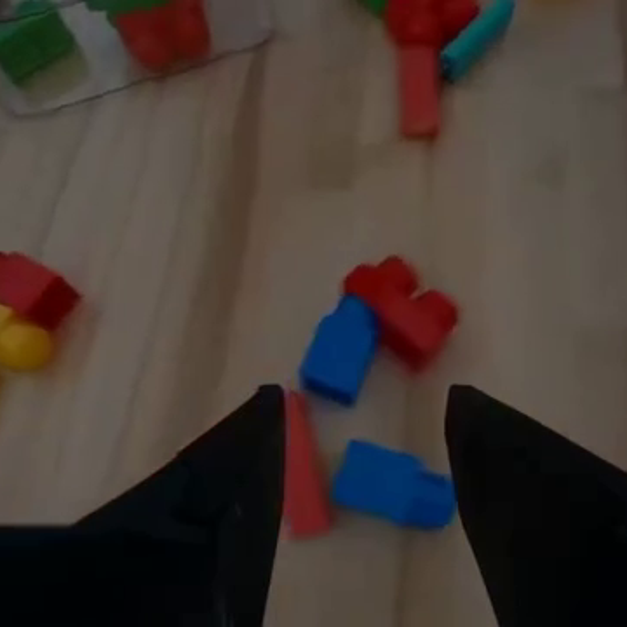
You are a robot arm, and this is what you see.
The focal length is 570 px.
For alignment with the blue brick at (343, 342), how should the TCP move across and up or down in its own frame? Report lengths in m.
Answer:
You'd move 0.001 m to the right and 0.061 m down.
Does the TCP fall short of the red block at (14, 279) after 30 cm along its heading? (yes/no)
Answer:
no
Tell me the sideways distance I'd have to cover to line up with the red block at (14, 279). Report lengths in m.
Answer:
Around 0.198 m to the left.
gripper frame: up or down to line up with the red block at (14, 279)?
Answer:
In the gripper frame, the vertical direction toward the red block at (14, 279) is down.
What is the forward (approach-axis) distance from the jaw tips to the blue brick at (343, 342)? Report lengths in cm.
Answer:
18.8 cm from the fingertips.
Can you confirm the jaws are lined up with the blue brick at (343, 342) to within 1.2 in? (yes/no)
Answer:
no
